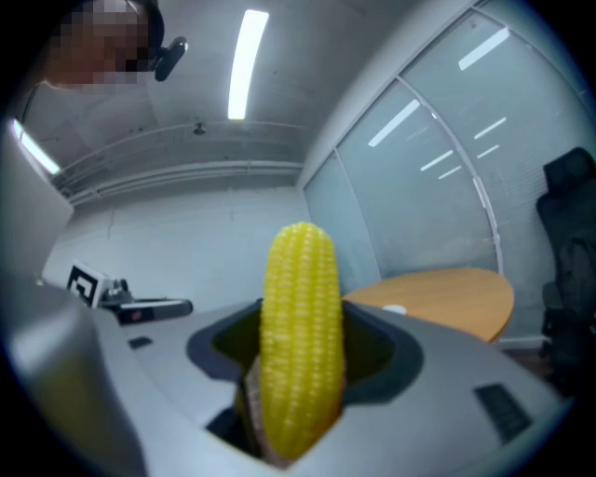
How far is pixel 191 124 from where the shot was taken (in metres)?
1.209

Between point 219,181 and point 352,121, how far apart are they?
7.735 ft

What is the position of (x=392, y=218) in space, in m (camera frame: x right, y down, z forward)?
(0.849, -0.161, 1.149)

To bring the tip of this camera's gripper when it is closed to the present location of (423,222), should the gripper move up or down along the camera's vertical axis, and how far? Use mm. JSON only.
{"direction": "up", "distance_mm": 162}

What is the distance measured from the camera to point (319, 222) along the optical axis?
229.3 centimetres

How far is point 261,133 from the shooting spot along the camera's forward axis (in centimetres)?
215.5

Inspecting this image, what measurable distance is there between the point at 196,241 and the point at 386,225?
8.574ft

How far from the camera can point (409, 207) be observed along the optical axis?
0.986 m

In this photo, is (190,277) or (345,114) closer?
(345,114)

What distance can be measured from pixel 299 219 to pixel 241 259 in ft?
4.134

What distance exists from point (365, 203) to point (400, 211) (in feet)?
1.339

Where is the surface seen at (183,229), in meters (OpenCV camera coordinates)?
(-1.905, -0.104, 1.926)

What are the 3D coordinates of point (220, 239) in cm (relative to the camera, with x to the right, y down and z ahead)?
(-129.2, 6.4, 210.2)

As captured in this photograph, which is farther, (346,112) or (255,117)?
(255,117)

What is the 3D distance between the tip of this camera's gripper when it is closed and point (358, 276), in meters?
1.786

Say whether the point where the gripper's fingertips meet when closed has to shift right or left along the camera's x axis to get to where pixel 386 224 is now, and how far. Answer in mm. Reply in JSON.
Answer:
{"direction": "right", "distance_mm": 836}

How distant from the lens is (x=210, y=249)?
2.017m

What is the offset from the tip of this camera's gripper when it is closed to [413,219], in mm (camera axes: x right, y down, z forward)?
(943, -189, 858)

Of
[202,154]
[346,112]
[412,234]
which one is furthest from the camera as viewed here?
[202,154]

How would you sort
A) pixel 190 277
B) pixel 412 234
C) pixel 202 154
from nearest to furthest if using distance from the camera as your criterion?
pixel 412 234
pixel 190 277
pixel 202 154

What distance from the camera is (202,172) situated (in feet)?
5.918

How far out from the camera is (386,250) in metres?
1.250

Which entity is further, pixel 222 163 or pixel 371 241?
pixel 222 163

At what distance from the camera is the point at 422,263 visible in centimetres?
93.1

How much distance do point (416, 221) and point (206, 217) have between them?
278.0 centimetres

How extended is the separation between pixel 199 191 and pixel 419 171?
9.979 ft

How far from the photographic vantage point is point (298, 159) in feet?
8.310
